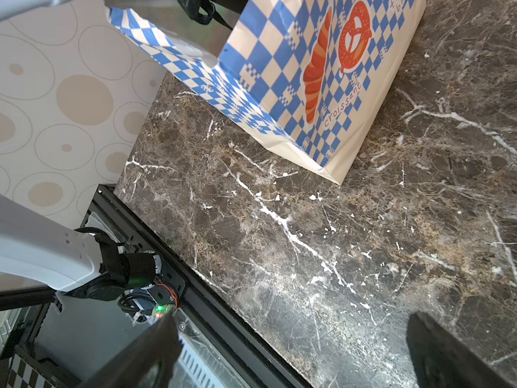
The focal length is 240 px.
Operator: How much should the claw move across and up or down to aim at the checkered paper bag located at (300, 78), in centimetres?
Robot: right 0.3 and up 7.9
Operator: would 5 cm of forward travel leave the gripper short of the checkered paper bag located at (300, 78)
Yes or no?
Robot: yes
